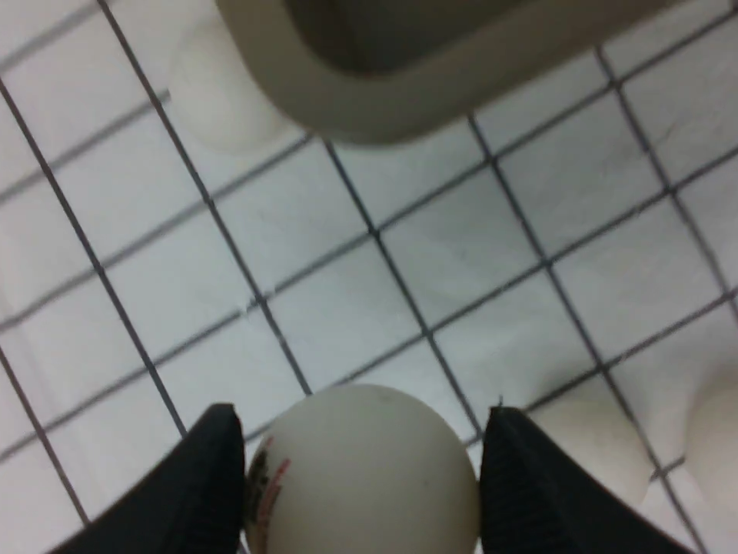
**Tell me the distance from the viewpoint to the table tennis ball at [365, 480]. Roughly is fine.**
11 cm

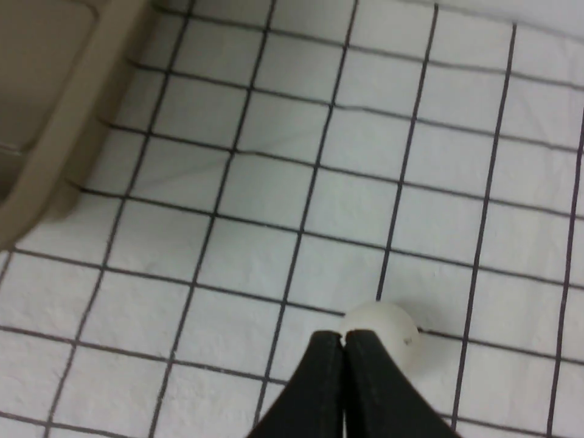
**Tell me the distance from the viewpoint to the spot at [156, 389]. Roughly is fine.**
24 cm

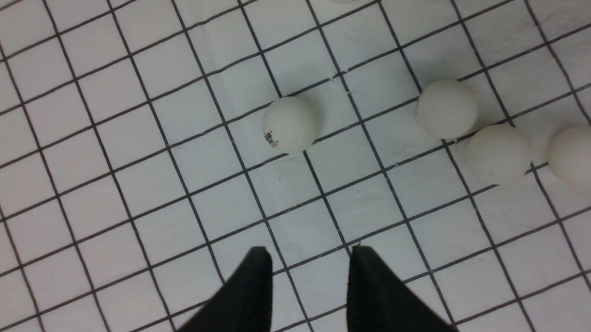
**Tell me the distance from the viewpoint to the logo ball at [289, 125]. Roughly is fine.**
29 cm

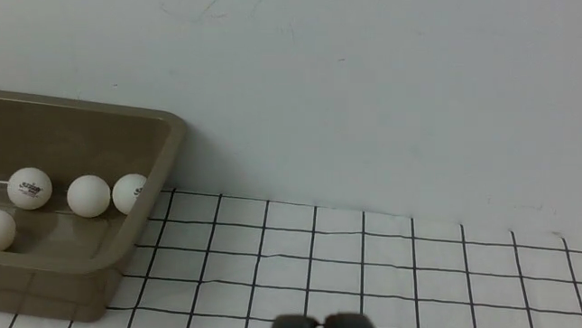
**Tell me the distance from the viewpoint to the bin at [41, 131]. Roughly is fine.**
80 cm

